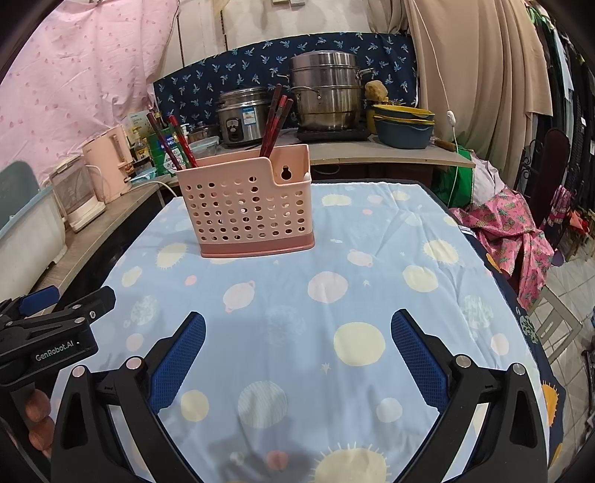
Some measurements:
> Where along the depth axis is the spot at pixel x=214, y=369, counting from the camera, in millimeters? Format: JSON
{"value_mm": 204}
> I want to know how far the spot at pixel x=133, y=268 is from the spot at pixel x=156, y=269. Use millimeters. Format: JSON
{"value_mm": 62}
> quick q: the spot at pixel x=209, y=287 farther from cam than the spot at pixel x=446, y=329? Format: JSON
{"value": true}
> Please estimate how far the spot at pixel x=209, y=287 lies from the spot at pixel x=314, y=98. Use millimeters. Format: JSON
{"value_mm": 732}
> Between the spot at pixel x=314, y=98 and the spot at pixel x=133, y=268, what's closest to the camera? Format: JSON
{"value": "spot at pixel x=133, y=268"}
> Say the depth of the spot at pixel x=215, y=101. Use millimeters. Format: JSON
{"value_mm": 999}
